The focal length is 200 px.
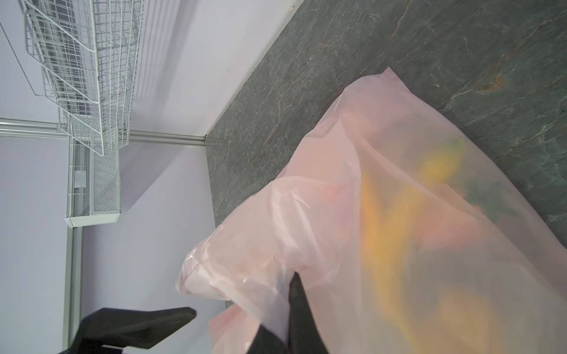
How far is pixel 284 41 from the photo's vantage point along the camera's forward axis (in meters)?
0.414

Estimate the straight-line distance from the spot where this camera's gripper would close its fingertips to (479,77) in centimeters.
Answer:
26.3

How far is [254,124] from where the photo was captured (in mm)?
510

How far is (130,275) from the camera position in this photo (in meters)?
0.623

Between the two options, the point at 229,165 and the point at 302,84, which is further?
the point at 229,165

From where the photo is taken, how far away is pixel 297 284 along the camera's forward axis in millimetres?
83

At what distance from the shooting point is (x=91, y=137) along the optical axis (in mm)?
570

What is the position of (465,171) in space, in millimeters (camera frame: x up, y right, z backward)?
(2, 187, -204)

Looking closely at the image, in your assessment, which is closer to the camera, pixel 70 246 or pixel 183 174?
pixel 70 246

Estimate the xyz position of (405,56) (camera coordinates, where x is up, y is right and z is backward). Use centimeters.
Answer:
(13.6, 15.2, -24.8)

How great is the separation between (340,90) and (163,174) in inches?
27.38

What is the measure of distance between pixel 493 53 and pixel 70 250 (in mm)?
955

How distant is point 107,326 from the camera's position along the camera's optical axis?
156 millimetres

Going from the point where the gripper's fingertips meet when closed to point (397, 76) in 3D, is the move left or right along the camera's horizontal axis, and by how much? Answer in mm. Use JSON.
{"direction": "right", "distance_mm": 146}

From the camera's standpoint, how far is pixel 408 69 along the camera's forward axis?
0.804 ft

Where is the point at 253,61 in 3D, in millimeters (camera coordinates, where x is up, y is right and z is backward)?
(268, -78, -509)

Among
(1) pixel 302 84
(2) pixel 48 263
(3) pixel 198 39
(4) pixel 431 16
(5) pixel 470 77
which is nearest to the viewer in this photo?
(5) pixel 470 77

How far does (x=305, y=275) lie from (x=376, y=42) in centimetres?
29.9

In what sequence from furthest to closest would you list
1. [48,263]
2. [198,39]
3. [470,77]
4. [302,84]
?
[48,263] → [198,39] → [302,84] → [470,77]

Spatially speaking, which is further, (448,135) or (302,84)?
(302,84)

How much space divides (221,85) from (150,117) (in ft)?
0.969

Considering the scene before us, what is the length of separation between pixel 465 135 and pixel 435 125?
28mm

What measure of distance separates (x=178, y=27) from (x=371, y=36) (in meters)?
0.396

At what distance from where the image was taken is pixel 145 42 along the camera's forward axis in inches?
17.64

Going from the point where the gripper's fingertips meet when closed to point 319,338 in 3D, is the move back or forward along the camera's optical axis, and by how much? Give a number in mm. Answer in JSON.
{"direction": "back", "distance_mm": 36}

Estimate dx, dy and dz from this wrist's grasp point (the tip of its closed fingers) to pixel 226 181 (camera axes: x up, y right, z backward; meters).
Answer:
(0.028, -0.185, -0.546)

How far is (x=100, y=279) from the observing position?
0.589m
